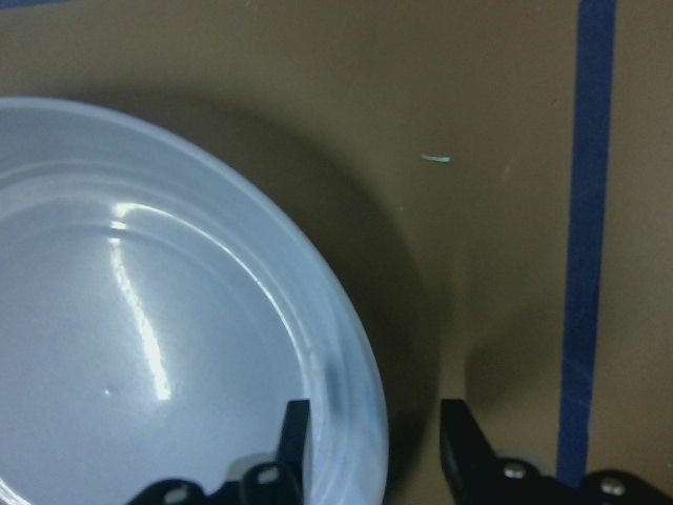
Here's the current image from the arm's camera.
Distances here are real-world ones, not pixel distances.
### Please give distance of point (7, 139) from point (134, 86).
About 4.2 cm.

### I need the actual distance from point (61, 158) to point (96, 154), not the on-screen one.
They're about 1.2 cm apart.

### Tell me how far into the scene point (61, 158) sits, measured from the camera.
Roughly 15.1 cm.

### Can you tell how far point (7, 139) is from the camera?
It's 14.9 cm away.

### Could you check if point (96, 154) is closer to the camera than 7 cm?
no

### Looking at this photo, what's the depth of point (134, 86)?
Its depth is about 15.1 cm.

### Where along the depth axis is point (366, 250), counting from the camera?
Roughly 15.4 cm.

